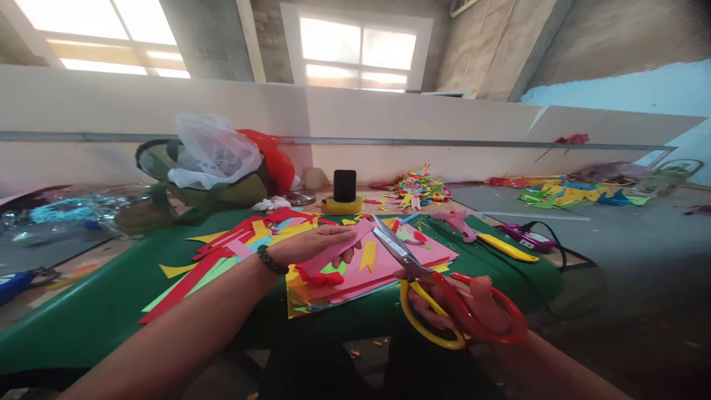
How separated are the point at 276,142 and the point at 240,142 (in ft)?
0.28

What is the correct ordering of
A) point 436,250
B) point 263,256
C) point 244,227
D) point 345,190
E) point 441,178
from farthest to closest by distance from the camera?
point 441,178, point 345,190, point 244,227, point 436,250, point 263,256

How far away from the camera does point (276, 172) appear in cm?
62.2

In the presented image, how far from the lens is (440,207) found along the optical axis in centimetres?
62.5

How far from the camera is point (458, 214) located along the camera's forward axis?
1.391ft

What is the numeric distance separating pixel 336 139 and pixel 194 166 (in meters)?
0.45

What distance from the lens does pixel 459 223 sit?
0.43 meters

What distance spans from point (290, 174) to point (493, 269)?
2.193 feet

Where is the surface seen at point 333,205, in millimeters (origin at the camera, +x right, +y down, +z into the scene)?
(-60, 14, 555)

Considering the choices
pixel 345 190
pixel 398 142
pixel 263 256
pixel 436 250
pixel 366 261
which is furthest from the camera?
pixel 398 142

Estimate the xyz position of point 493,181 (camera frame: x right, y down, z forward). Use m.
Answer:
(0.774, -0.150, 0.945)

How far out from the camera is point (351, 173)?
0.57 metres

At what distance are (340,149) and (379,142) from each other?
0.36m

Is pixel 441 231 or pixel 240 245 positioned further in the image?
pixel 441 231

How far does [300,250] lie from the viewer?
9.06 inches

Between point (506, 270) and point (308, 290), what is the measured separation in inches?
14.81

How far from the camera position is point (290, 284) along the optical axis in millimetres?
291

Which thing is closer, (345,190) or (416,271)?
(416,271)

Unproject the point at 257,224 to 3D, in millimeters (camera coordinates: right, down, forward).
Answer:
(-255, 77, 463)

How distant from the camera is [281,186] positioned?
0.69 meters

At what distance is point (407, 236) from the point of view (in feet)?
1.38

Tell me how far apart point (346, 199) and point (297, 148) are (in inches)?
14.29

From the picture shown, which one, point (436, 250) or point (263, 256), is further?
point (436, 250)
